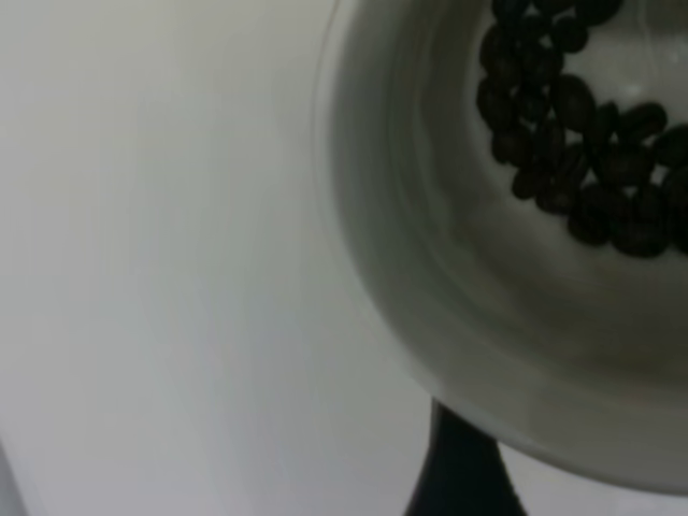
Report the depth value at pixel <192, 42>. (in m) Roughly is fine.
0.20 m

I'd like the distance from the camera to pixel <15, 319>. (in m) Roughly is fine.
0.29 m

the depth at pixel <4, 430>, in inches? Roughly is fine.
13 in

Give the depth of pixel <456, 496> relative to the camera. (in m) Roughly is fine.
0.08 m

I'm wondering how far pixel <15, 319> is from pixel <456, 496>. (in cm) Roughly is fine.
26 cm

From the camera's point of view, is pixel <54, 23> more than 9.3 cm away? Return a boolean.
true

